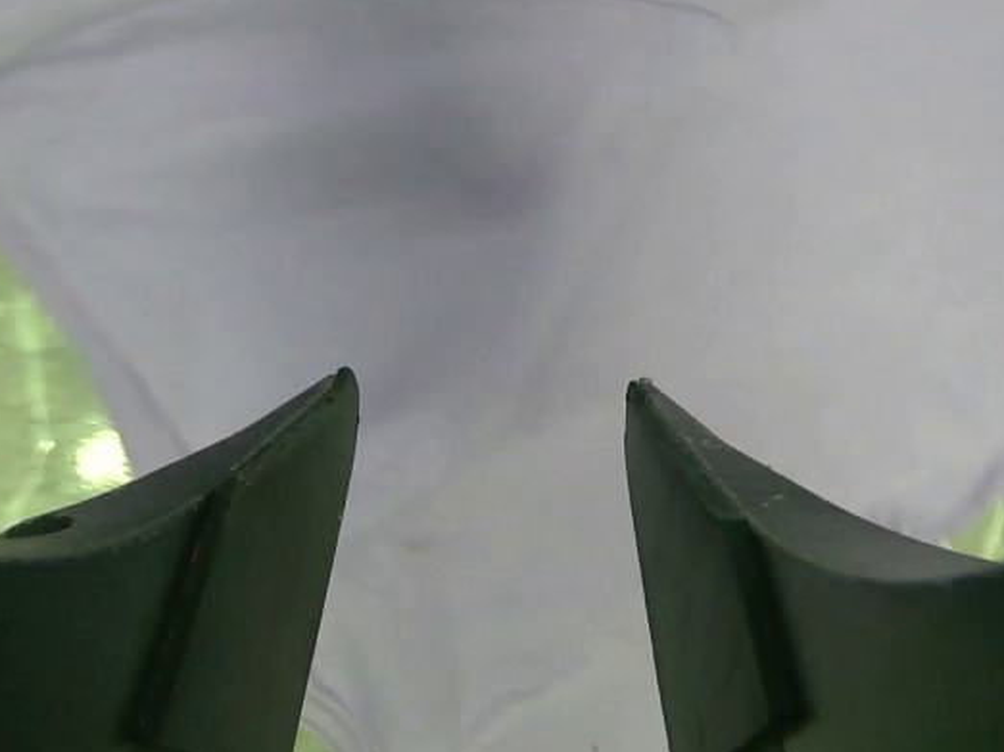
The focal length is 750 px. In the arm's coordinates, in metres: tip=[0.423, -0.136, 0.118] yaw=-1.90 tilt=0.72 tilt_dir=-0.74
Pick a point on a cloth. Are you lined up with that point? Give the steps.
Cloth: at (507, 129)
Where the gripper would land if lowered straight down: (399, 288)
Gap right in the picture: about 0.036 m
Gap up in the picture: about 0.050 m
Picture right, in the arm's axes = (cos(yaw), sin(yaw)) = (cos(-1.90), sin(-1.90)) = (-0.323, -0.946)
Picture up, in the arm's axes = (-sin(yaw), cos(yaw)) = (0.946, -0.323)
Move = gap right * picture right + gap up * picture up = 0.036 * (-0.323, -0.946) + 0.050 * (0.946, -0.323) = (0.036, -0.050) m
New position = tip + move = (0.423, -0.136) + (0.036, -0.050) = (0.459, -0.186) m
Distance to move = sqrt(0.036^2 + (-0.050)^2) = 0.062 m
Lined up (within 0.02 m)? 0.062 >= 0.02, so no
